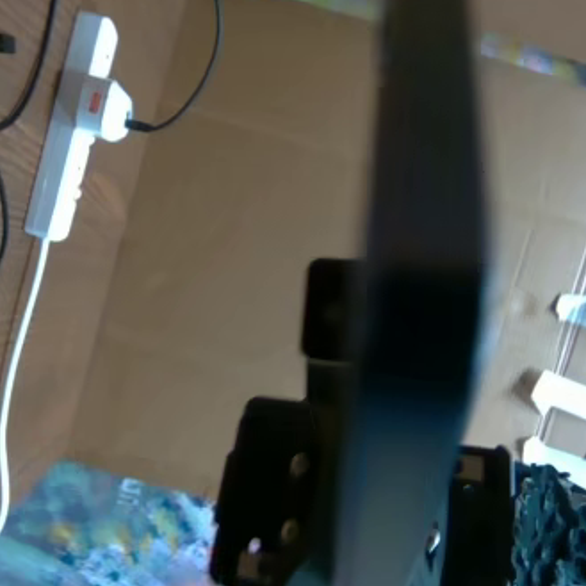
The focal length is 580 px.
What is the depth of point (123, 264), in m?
0.928
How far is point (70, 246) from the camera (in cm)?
66.6
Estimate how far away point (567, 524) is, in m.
0.085
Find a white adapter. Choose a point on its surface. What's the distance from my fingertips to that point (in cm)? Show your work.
Where the fingertips would meet: pixel (248, 499), depth ≈ 9.5 cm
White adapter: pixel (93, 107), depth ≈ 49.6 cm
Forward = object depth − fingertip depth = 49.6 − 9.5 = 40.1 cm
Right of the fingertips ≈ -13.7 cm
Down from the fingertips ≈ -19.4 cm
Distance = √(forward² + right² + down²) = √(40.1² + (-13.7)² + (-19.4)²) = 46.6 cm
